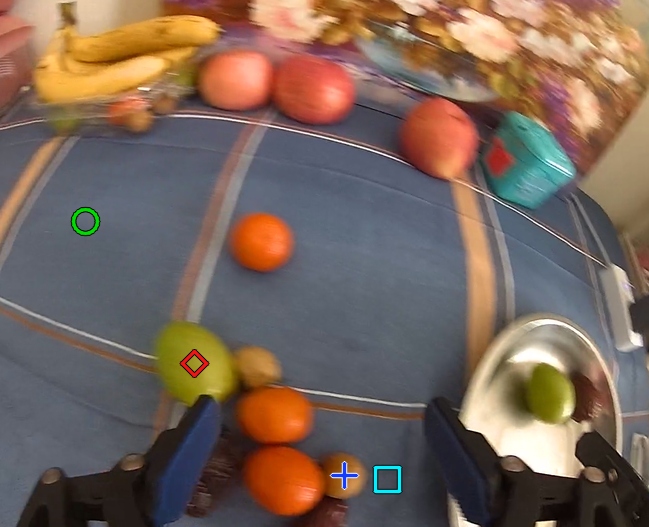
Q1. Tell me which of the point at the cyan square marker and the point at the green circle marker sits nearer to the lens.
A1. The point at the cyan square marker.

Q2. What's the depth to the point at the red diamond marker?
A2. 13.3 cm.

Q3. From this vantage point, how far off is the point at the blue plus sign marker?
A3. 13.0 cm.

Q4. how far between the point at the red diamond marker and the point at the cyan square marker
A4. 12.9 cm.

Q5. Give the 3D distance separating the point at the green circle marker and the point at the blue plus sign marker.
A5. 24.6 cm.

